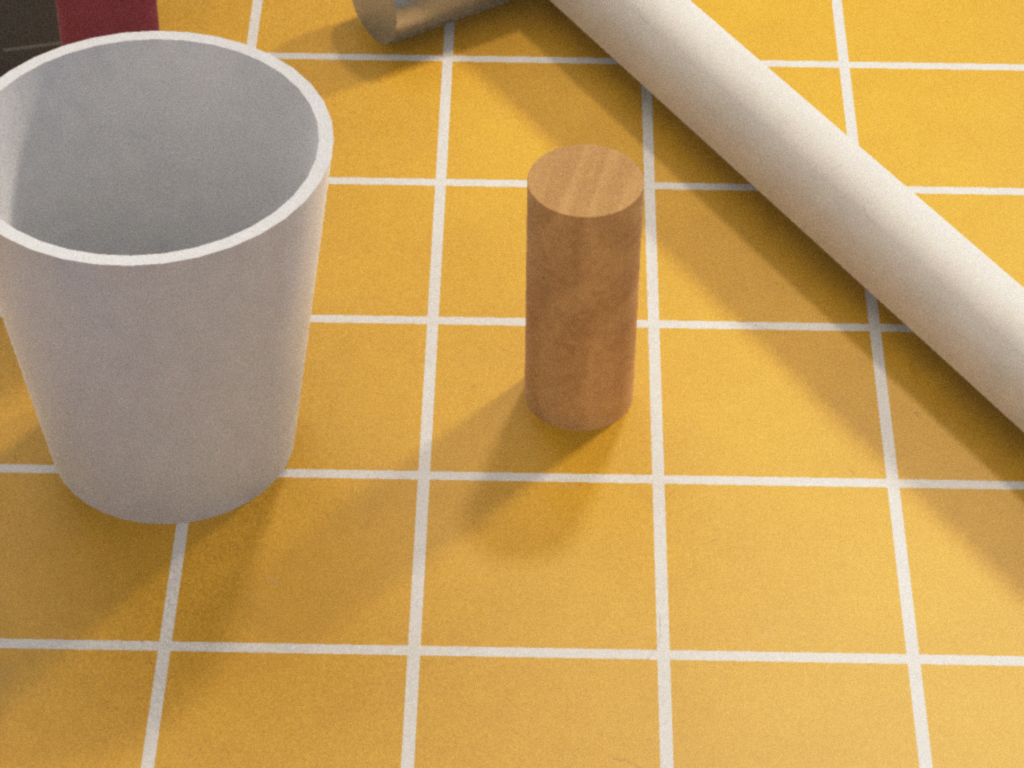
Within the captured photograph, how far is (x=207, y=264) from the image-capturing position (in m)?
0.562

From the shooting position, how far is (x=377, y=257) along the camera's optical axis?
2.269ft

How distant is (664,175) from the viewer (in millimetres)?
716

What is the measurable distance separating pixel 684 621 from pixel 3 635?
145mm

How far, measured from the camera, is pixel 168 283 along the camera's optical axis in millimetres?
563

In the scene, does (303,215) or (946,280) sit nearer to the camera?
(303,215)

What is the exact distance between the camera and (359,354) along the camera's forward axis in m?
0.666

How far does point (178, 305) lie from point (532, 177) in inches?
3.52

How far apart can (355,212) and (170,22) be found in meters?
0.097

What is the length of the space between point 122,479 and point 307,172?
78 millimetres

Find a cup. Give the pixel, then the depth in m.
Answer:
(176,333), 0.575 m

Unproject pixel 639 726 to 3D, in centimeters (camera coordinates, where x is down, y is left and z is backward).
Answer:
(7.1, -2.6, -58.2)

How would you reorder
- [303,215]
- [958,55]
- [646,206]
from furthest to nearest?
[958,55], [646,206], [303,215]

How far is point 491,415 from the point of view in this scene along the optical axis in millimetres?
650

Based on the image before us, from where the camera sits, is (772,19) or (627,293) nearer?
(627,293)

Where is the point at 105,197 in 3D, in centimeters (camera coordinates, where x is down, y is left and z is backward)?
(-4.2, 9.1, -63.2)

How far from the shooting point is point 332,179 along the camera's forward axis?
0.714 meters

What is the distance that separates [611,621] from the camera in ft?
1.980
